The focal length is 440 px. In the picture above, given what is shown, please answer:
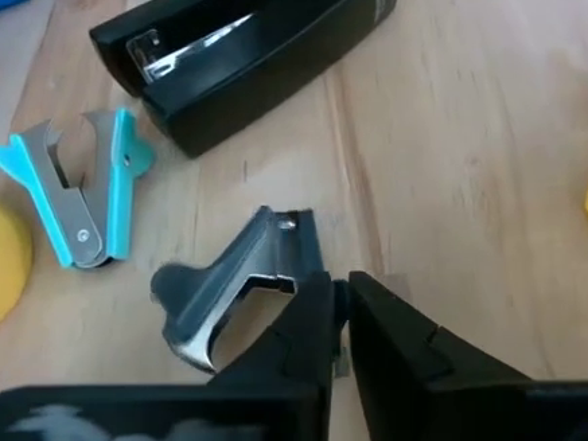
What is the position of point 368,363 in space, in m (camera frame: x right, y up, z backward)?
(0.015, -0.028, -0.086)

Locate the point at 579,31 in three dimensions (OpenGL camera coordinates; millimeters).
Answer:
(115, 76, -172)

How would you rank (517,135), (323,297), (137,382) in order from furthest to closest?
1. (517,135)
2. (137,382)
3. (323,297)

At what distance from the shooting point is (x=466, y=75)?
0.169 metres

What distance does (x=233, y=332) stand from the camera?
13.5 centimetres

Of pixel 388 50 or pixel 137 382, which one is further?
pixel 388 50

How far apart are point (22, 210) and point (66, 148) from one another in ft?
0.098

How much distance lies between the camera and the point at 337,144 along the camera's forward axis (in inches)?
6.38

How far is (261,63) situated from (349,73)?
0.043m

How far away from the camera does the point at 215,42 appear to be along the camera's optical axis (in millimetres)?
155

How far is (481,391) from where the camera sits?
0.143 ft

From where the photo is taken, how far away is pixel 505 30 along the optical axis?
177 millimetres

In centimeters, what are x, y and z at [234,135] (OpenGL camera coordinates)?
(-2.3, 3.3, -17.1)

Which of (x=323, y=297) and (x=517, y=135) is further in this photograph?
(x=517, y=135)

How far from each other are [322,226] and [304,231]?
0.010 meters

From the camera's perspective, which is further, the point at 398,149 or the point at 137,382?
the point at 398,149

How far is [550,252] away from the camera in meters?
0.133

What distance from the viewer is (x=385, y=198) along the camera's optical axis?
149mm

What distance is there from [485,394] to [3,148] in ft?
0.542

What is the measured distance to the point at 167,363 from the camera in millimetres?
133

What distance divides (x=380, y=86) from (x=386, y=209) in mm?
55

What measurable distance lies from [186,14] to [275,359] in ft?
0.472

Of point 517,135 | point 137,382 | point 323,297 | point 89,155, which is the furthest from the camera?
point 89,155
